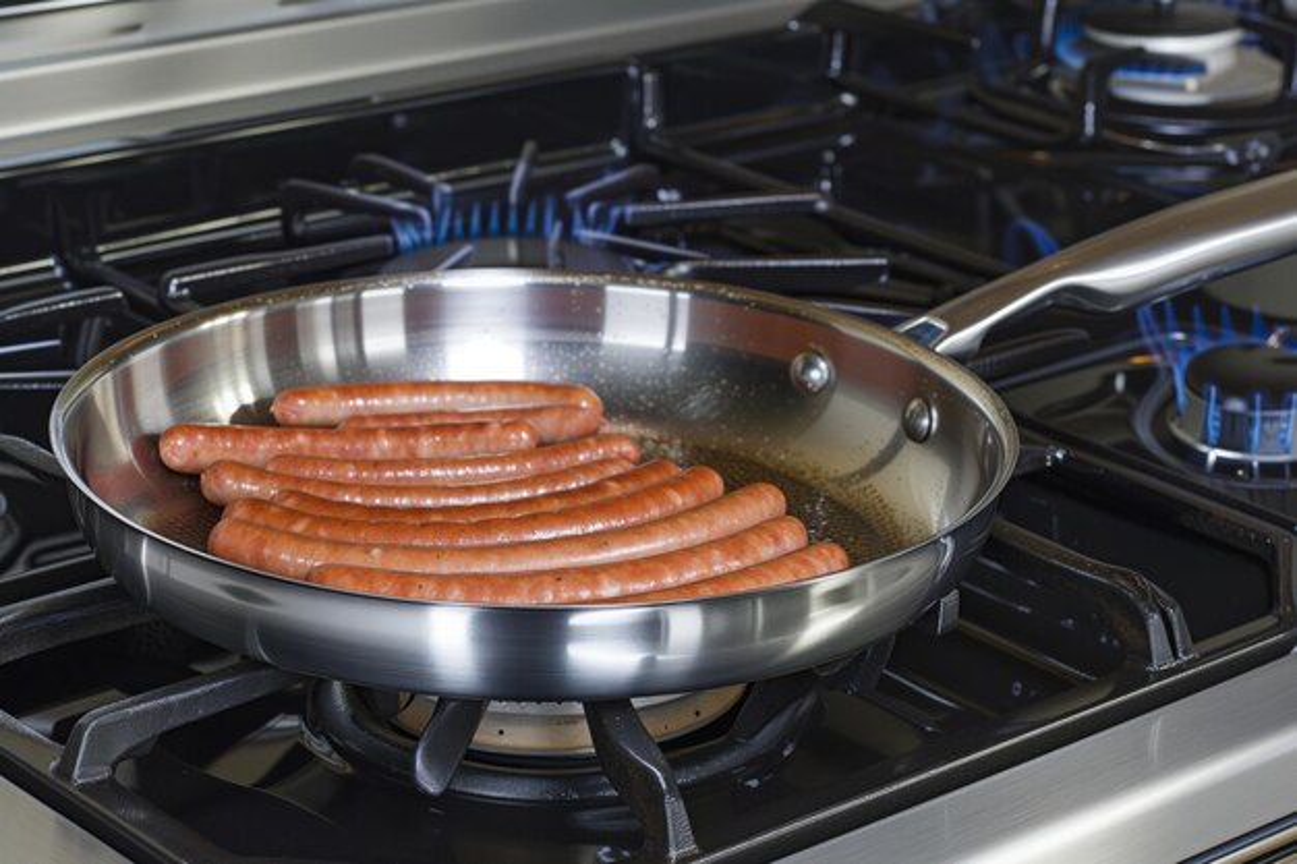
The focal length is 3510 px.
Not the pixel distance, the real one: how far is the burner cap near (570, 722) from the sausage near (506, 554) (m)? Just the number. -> 0.052
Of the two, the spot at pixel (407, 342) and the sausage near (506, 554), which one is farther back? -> spot at pixel (407, 342)
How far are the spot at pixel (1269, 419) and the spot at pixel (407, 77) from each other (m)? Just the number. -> 0.437
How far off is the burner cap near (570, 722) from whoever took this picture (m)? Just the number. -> 1.009
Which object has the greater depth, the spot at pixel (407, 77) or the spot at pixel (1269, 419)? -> spot at pixel (407, 77)
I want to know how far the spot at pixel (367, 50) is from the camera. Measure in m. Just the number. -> 1.463
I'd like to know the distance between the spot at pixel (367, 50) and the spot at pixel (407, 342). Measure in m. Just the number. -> 0.301
